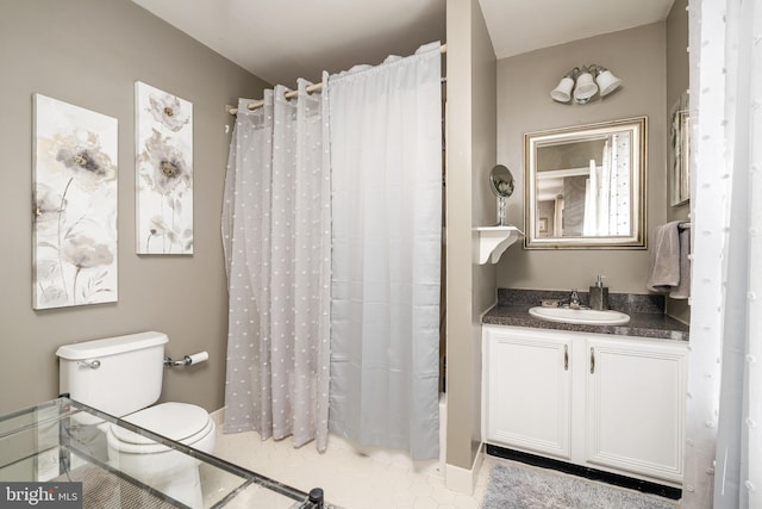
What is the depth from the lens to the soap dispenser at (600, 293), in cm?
205.3
